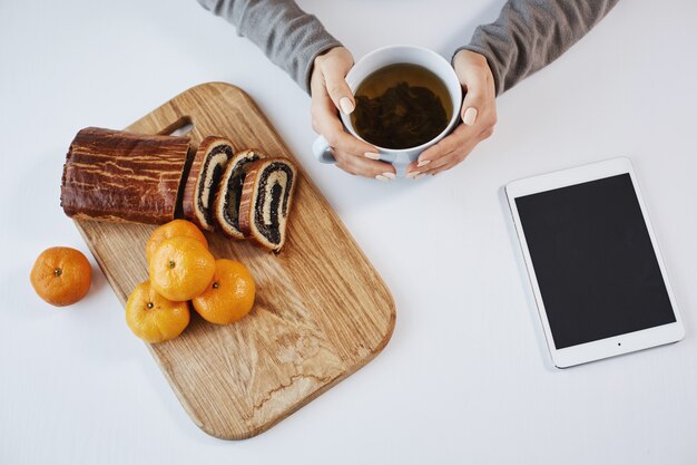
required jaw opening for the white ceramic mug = 10.5 cm
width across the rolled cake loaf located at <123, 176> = 9.3 cm
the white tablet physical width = 13.4 cm
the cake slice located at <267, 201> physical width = 5.3 cm
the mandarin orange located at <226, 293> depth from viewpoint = 91.7 cm
